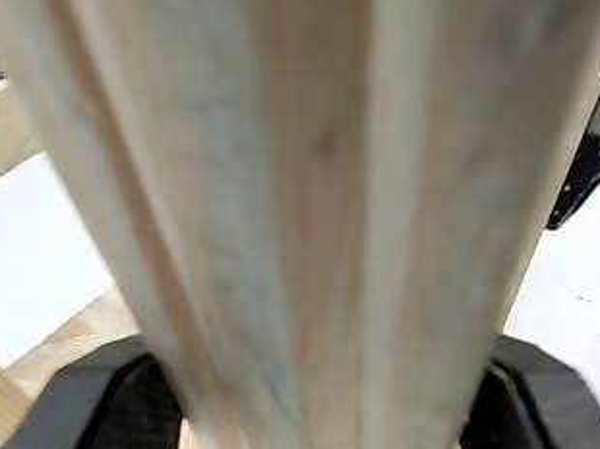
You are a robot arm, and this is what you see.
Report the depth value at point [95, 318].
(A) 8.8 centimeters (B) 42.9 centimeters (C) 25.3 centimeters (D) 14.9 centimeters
(C)

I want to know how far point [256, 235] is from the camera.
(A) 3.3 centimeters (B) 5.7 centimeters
(B)

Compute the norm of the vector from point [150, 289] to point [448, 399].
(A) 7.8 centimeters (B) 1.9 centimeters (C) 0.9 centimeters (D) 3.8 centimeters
(D)

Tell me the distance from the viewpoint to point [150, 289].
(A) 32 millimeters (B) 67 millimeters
(B)

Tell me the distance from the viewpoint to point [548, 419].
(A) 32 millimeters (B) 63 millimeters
(B)

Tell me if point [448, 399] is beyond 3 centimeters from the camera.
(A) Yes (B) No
(A)

